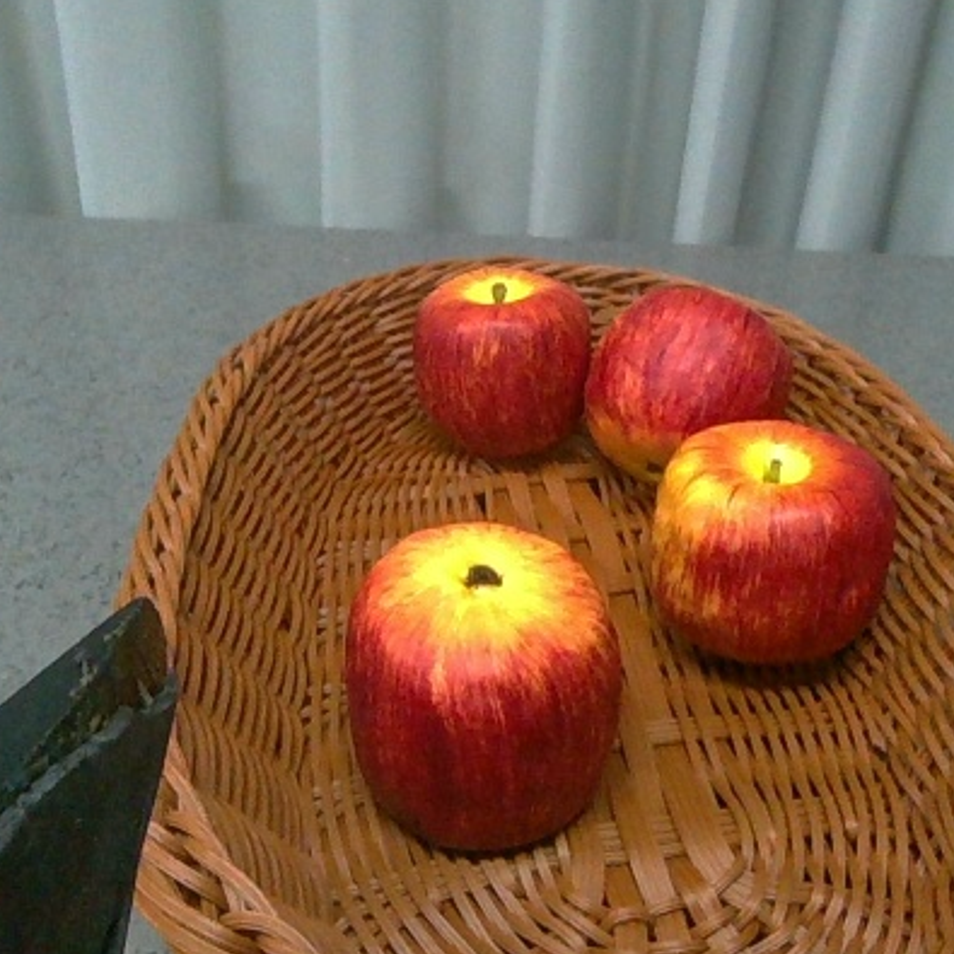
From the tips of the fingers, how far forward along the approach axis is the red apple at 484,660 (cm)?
Looks like 7.7 cm.
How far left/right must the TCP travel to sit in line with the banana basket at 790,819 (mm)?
About 74 mm right, I think.
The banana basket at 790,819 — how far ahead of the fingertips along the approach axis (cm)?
Around 8.2 cm forward.
